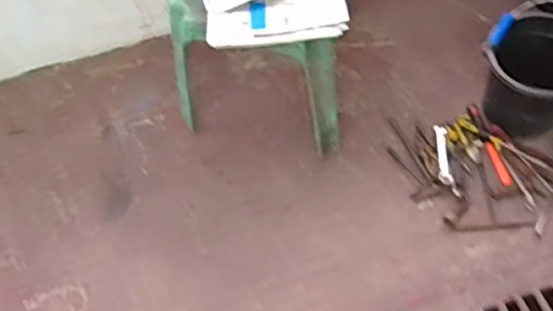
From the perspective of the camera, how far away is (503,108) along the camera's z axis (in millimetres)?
1621

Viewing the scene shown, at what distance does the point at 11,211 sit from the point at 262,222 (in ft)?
2.224

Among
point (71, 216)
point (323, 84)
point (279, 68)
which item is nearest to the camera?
point (323, 84)

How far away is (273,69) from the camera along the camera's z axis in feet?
5.874

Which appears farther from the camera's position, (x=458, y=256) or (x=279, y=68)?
(x=279, y=68)

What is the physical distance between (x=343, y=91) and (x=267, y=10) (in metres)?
0.459

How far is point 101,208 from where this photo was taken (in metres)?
1.598

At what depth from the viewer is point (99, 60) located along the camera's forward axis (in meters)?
1.897

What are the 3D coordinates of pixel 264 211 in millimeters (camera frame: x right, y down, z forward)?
(-30, 144, 1540)

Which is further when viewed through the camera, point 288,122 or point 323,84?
point 288,122

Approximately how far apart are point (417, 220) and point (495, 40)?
485 millimetres

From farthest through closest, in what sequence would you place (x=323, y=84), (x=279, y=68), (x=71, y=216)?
(x=279, y=68), (x=71, y=216), (x=323, y=84)

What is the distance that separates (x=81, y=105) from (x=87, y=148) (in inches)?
6.18

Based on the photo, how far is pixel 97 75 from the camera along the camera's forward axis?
6.128 feet

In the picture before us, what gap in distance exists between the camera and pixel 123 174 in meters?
1.661

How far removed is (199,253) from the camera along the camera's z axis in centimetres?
151.1

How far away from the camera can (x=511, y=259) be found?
4.722 feet

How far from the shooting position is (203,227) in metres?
1.551

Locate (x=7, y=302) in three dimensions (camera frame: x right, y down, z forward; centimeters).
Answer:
(-65.5, 35.7, 148.1)

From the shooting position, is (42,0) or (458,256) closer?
(458,256)

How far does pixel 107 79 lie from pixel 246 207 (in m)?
0.646

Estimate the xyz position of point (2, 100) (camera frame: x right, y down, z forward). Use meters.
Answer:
(-0.821, -0.164, 1.823)

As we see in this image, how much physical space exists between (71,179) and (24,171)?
0.449ft
